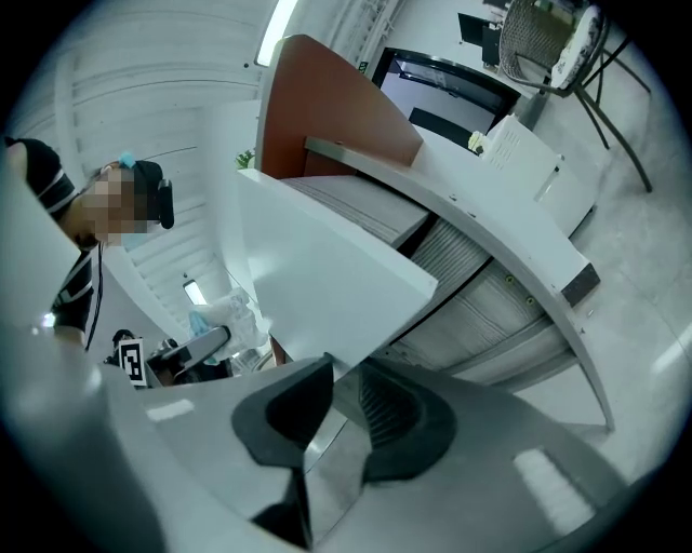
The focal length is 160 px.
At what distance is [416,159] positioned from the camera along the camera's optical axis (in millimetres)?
387

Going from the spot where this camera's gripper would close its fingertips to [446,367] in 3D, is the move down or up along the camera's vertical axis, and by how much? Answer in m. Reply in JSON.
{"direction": "down", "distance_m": 0.081}

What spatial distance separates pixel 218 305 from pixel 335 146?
233 millimetres

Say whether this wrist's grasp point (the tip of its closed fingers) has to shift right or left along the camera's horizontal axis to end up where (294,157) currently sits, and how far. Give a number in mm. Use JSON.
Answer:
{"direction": "left", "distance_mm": 40}

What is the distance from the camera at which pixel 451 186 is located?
371 millimetres

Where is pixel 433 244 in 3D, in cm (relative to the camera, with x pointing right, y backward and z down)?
(7.2, -12.3, -2.5)

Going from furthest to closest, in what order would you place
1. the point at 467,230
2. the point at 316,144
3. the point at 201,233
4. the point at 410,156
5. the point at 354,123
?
the point at 201,233 > the point at 410,156 > the point at 354,123 > the point at 316,144 > the point at 467,230

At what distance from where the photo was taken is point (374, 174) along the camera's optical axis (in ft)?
0.37

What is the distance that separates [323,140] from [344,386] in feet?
2.65

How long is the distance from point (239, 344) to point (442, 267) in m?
0.26

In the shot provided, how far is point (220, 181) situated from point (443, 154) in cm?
158.2

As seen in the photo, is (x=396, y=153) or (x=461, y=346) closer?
(x=461, y=346)

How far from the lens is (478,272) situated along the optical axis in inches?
4.88

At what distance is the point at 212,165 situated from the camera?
1046 millimetres

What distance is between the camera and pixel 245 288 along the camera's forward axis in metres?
1.87

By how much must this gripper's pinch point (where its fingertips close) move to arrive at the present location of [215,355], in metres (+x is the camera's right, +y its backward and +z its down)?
(-0.178, -0.078, 0.062)

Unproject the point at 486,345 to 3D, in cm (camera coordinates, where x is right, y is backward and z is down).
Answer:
(16.3, -14.6, 8.1)

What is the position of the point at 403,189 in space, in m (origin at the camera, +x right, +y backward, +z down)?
(0.043, -0.107, -0.062)

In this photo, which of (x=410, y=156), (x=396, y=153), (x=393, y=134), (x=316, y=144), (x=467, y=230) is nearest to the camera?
(x=467, y=230)

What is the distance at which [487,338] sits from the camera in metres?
0.14

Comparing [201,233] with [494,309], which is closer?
[494,309]

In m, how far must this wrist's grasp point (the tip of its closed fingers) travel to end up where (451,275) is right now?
0.11

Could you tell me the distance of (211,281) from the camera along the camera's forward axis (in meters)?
2.46

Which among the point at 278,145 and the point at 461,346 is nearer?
the point at 278,145

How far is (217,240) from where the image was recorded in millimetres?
1746

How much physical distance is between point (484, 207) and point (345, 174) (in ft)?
1.44

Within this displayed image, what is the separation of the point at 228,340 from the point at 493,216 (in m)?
0.64
